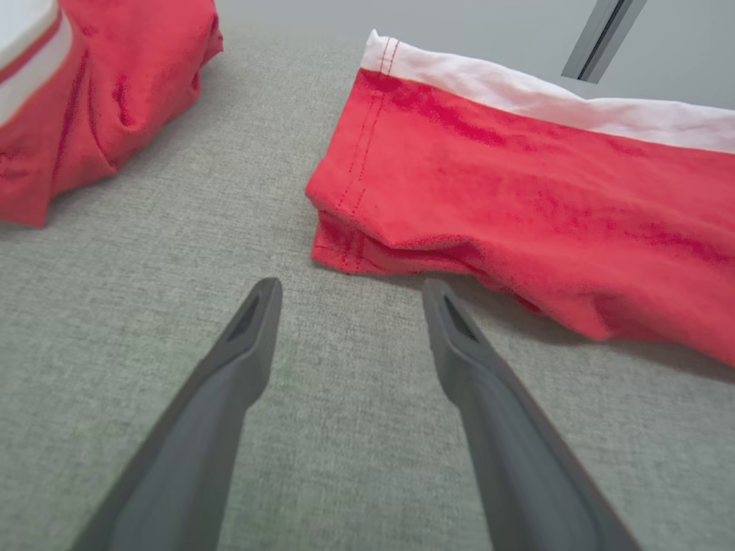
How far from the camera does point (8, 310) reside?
0.12 meters

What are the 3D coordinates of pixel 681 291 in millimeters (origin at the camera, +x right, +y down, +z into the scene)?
(119, 6, 141)

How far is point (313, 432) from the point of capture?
0.11 meters

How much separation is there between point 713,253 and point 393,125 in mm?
153

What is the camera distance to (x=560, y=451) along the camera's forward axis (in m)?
0.06

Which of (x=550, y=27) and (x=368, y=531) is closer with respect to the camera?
(x=368, y=531)

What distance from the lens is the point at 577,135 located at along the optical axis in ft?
0.66

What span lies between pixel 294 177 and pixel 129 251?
0.244ft

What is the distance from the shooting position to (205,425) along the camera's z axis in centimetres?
6.5

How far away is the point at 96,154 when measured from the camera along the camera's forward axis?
144mm

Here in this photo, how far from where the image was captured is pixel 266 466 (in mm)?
106

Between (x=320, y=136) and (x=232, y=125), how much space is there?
0.151 ft

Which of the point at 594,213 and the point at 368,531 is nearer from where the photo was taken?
the point at 368,531

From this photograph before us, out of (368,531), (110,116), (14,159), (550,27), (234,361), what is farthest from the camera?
(550,27)

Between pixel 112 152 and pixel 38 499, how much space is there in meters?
0.12

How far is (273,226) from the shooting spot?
0.15m

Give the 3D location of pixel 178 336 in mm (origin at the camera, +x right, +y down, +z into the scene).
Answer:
(-62, 20, 123)

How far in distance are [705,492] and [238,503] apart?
0.14 meters

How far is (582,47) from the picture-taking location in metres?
0.56

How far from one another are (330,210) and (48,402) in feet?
0.35

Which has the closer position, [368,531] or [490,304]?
[368,531]

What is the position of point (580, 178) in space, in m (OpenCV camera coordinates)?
(0.100, -0.046, 0.175)

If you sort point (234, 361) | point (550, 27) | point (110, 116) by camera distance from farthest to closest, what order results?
1. point (550, 27)
2. point (110, 116)
3. point (234, 361)
